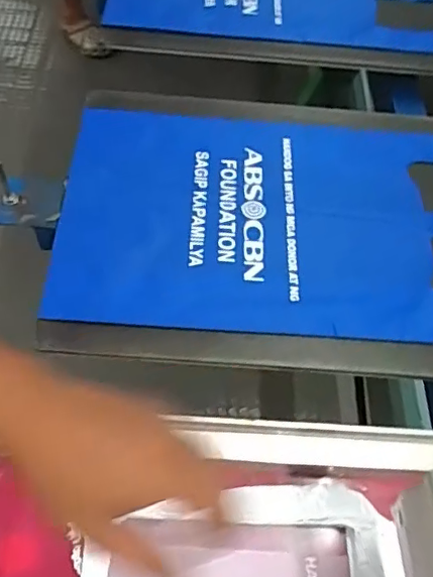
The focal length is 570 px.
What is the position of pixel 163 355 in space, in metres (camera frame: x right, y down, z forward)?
(-0.056, 0.070, 0.590)

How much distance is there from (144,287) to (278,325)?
0.151m

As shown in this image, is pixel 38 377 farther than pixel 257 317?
No

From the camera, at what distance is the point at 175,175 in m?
0.710

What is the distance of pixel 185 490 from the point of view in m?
0.301

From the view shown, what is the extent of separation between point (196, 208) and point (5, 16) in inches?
75.55

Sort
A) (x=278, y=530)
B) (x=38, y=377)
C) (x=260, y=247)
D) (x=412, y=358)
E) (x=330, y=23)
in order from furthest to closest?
(x=330, y=23)
(x=260, y=247)
(x=412, y=358)
(x=278, y=530)
(x=38, y=377)

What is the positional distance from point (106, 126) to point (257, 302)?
32.0 cm

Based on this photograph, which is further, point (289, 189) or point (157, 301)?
point (289, 189)

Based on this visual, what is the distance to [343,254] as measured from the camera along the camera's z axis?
67.3 centimetres

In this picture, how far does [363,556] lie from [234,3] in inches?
34.09

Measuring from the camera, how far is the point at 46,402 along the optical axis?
0.296 metres

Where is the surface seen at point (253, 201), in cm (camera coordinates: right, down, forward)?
(4.6, -10.9, 71.0)

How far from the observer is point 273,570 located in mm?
484

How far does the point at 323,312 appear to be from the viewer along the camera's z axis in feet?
2.043

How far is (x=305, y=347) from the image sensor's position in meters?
0.604

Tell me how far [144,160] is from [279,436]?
1.255ft

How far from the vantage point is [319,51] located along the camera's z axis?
88.2 cm

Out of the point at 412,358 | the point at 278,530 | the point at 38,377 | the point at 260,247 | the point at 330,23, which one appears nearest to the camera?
the point at 38,377

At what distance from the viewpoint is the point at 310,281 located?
0.648 m

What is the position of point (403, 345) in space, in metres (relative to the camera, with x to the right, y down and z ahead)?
(0.198, 0.060, 0.612)

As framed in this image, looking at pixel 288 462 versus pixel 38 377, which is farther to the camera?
pixel 288 462

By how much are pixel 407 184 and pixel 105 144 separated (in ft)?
1.286
